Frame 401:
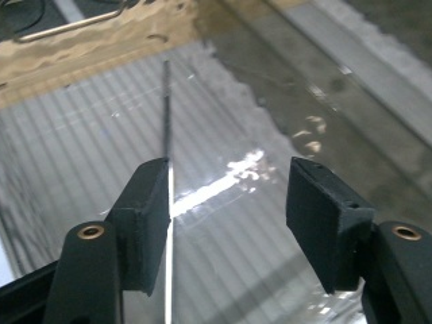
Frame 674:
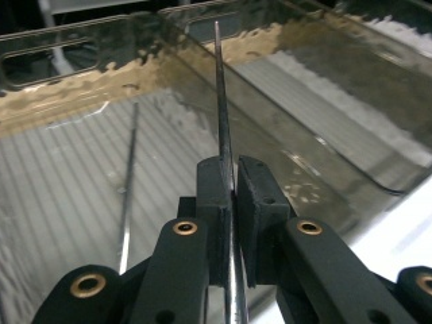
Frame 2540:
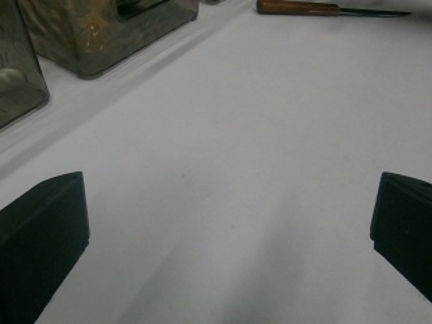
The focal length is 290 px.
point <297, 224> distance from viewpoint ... 6.2 inches.
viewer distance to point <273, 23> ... 12.4 inches.
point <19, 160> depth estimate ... 6.3 inches.
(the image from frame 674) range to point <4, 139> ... 9.7 inches.
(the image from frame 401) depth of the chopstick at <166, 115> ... 8.9 inches.
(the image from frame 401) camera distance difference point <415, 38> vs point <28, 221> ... 5.8 inches.
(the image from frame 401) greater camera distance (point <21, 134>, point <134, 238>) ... Point <21, 134>.
